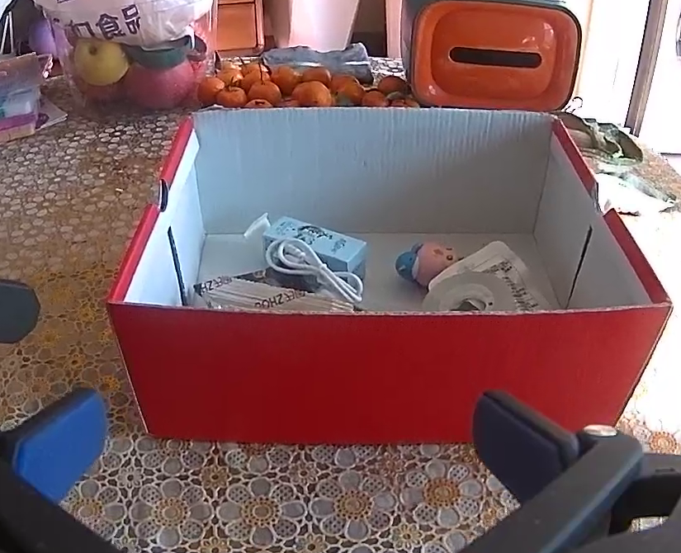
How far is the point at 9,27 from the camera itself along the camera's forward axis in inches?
68.69

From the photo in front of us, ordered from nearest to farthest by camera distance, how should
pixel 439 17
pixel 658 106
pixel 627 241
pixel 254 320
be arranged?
pixel 254 320 → pixel 627 241 → pixel 439 17 → pixel 658 106

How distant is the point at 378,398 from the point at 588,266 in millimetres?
168

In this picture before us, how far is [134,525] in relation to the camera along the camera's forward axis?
0.295m

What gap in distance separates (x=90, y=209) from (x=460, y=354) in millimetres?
383

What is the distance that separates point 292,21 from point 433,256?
148.8 cm

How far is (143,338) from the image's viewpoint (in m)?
0.281

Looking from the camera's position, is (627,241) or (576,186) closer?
(627,241)

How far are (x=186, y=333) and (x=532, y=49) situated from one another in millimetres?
500

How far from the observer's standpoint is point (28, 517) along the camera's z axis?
0.060m

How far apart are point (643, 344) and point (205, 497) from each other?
9.63 inches

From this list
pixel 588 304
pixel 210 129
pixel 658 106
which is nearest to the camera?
pixel 588 304

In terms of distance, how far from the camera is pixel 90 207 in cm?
52.5

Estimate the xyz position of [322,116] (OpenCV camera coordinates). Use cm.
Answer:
(-1.2, -11.4, 43.2)

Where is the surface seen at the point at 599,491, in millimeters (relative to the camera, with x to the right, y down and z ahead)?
(33, 27, 70)

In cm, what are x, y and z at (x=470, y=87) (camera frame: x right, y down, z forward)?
(14.2, -20.1, 62.7)

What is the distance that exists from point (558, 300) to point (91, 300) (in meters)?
0.344

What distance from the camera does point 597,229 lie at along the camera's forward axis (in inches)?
14.10

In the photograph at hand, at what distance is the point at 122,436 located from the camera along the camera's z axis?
340mm

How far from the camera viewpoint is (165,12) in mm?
593

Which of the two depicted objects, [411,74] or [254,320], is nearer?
[254,320]

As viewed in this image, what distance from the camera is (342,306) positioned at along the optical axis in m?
0.348

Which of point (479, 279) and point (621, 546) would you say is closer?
point (621, 546)
